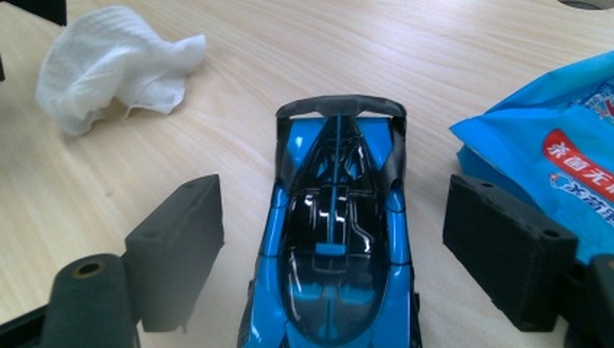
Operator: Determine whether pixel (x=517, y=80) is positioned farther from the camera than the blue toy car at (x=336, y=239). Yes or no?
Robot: yes
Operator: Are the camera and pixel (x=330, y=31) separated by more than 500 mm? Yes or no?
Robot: no
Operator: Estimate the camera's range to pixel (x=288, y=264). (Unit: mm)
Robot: 129
